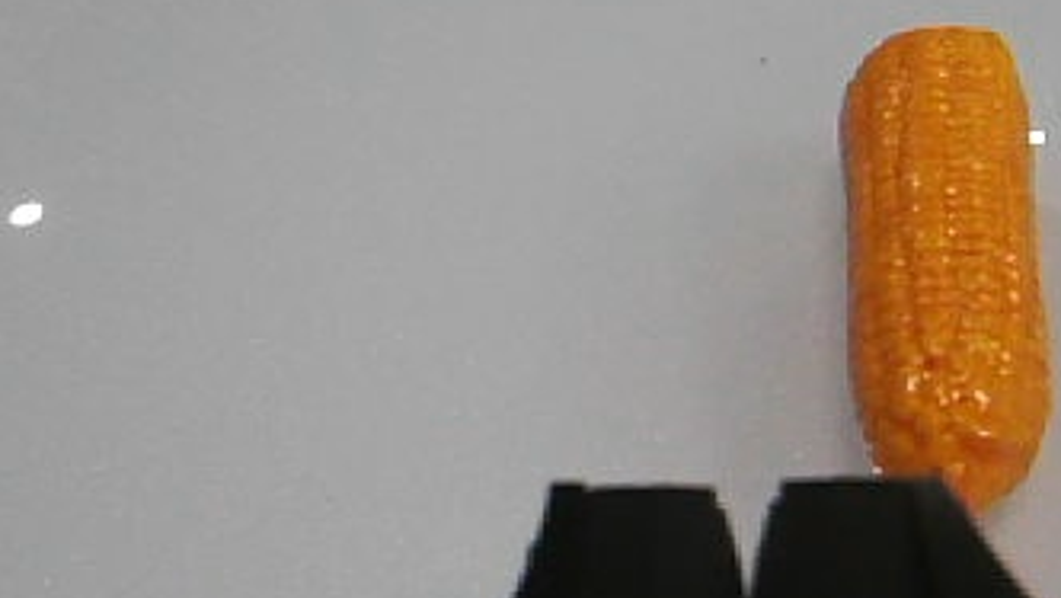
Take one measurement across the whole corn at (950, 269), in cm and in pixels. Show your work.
Actual size ≈ 3.8 cm
Edge pixels: (848, 274), (1040, 266)
Size in pixels = √((1040 − 848)² + (274 − 266)²) = 192 px
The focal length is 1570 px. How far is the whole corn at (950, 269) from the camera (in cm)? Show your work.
Depth = focal length × actual size ÷ size in pixels = 1570 × 3.8 ÷ 192 = 31.1 cm
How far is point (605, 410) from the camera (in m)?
0.346
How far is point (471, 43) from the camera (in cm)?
48.0
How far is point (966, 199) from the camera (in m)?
0.318
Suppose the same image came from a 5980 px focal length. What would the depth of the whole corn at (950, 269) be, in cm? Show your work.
Depth = focal length × actual size ÷ size in pixels = 5980 × 3.8 ÷ 192 = 118.4 cm
